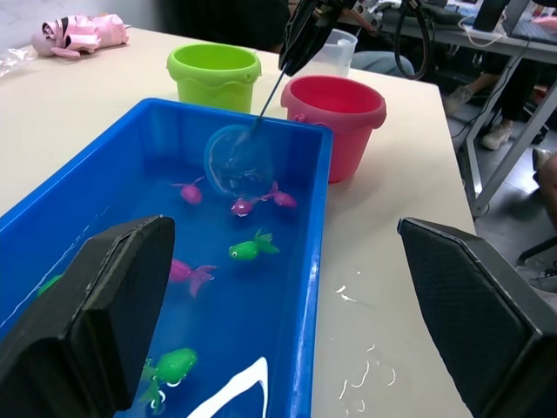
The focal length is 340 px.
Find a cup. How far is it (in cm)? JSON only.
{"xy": [213, 74], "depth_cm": 38.6}
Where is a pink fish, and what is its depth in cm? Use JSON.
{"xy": [180, 272], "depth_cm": 25.2}
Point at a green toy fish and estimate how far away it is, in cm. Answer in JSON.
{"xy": [175, 365], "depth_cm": 19.2}
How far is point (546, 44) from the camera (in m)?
0.951
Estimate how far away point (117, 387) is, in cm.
6.6
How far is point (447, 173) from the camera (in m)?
0.448
